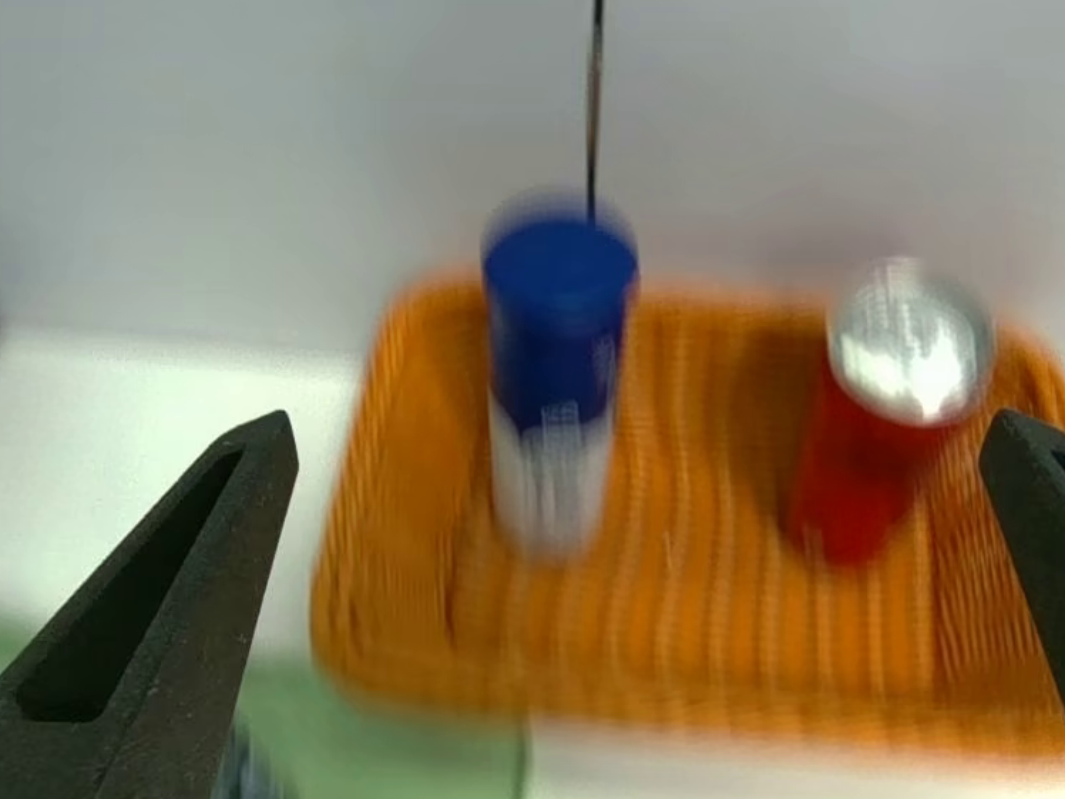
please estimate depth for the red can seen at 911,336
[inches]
The camera is 12.2 inches from the red can seen at 911,336.

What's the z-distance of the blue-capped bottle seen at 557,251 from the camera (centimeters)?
29.3 centimeters or so.

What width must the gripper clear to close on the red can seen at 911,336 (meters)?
Close to 0.050 meters.

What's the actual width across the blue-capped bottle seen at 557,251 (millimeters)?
45 millimeters or so.

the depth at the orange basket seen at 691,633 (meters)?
That's 0.418 meters.

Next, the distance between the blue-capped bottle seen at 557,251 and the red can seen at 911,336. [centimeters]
Straight line: 12.3 centimeters.

